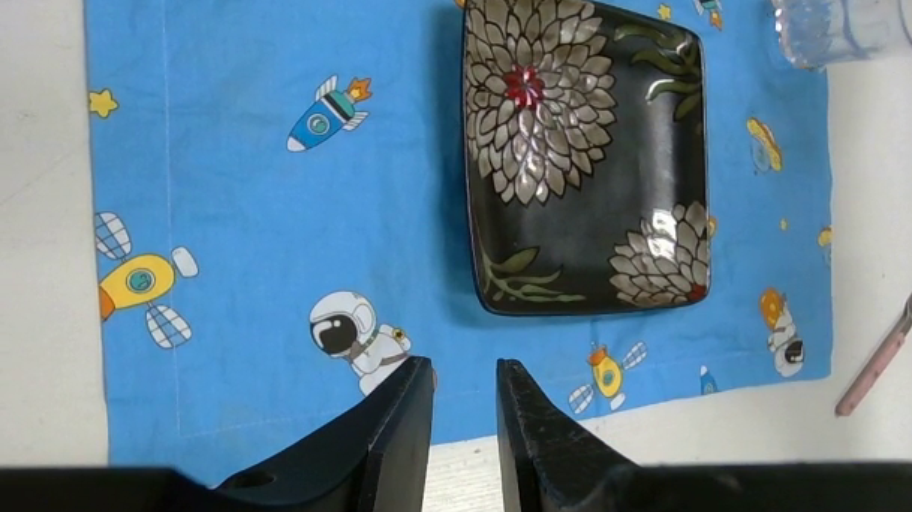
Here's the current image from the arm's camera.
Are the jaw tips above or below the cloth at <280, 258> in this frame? below
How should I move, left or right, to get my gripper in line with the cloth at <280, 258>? left
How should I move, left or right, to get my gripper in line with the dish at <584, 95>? right
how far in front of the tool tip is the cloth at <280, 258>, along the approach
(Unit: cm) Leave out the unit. 12.3
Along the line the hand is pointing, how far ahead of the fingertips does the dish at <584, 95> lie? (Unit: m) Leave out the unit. 0.261
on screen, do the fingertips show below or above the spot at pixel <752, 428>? above
